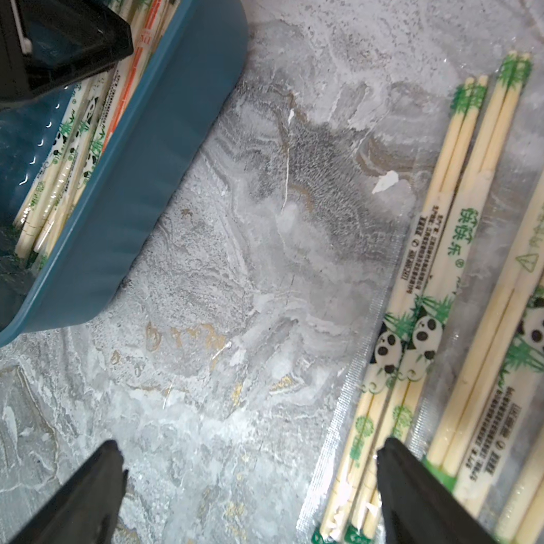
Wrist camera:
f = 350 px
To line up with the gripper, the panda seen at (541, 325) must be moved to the left in this image.
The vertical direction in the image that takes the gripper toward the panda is up.
